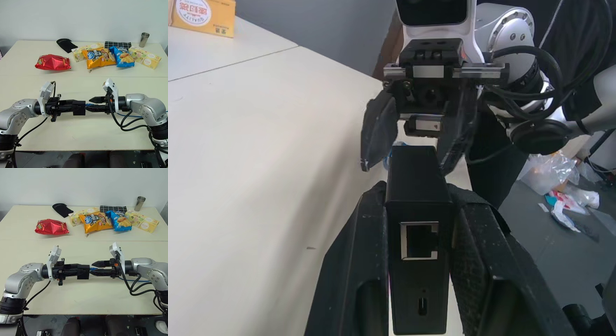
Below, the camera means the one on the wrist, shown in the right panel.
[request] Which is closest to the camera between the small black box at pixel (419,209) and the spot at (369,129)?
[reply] small black box at pixel (419,209)
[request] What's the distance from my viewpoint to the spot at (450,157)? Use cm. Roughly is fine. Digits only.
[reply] 14
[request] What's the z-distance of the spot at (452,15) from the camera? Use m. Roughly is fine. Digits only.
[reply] 0.17
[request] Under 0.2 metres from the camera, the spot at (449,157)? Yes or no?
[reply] Yes
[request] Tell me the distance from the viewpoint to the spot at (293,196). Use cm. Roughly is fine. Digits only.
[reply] 24
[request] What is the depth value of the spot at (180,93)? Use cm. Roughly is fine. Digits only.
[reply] 29
